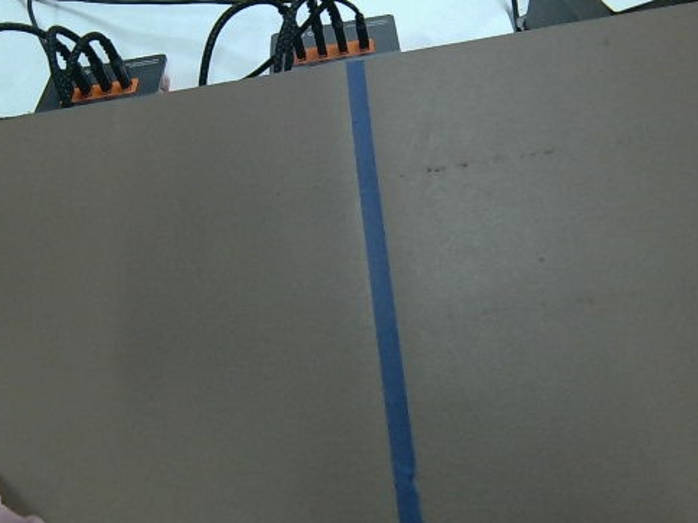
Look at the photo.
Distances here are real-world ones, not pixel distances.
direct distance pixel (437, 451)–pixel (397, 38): 12.1 inches
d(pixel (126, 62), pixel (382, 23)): 7.7 inches
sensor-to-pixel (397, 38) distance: 18.8 inches
